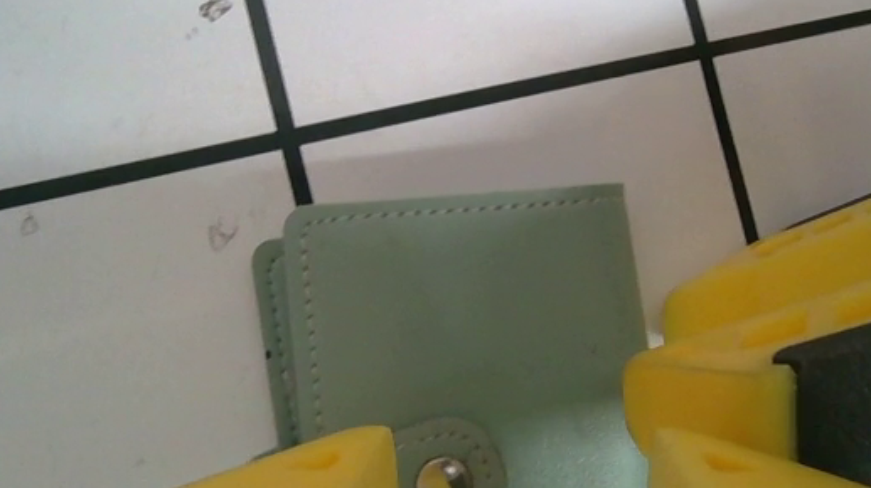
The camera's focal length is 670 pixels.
- How far is the card holder at pixel (459, 297) from where the picture was taken?
- 12.8 cm
- With respect to the gripper, is the card holder at pixel (459, 297) located on the left or on the right?
- Left
